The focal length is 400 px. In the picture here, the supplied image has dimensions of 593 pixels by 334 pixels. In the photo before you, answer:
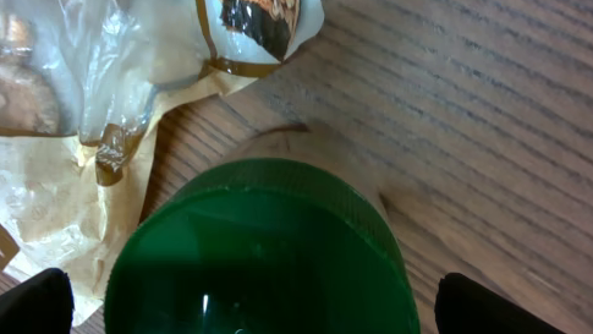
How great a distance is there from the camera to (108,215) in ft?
0.443

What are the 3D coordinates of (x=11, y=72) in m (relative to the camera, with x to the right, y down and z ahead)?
(-0.110, -0.036, 0.142)

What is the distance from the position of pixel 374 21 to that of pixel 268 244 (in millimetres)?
103

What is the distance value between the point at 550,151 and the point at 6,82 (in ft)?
0.671

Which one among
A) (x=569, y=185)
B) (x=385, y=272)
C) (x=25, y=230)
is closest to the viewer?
(x=385, y=272)

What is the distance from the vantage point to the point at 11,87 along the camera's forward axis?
14.1 cm

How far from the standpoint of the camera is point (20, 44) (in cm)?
14.2

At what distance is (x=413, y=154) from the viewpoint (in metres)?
0.154

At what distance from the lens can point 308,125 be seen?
15.5 cm

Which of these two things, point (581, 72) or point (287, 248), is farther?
point (581, 72)

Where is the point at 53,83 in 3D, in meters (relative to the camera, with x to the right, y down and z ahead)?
(-0.092, -0.031, 0.141)

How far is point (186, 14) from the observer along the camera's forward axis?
131 millimetres

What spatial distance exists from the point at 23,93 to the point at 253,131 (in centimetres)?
9.0

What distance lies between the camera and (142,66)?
0.123 metres

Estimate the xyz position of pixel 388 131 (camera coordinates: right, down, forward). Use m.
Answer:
(0.034, -0.014, 0.153)

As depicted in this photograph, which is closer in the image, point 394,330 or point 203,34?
point 394,330

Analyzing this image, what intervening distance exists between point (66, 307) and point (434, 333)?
0.455 ft

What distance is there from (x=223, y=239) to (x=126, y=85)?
0.242ft

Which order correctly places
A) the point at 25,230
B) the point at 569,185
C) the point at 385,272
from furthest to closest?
the point at 569,185 > the point at 25,230 > the point at 385,272

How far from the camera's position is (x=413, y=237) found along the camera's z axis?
16.1 centimetres

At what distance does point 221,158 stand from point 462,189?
94 millimetres

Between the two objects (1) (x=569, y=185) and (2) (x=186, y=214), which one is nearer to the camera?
(2) (x=186, y=214)

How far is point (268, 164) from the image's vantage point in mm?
89
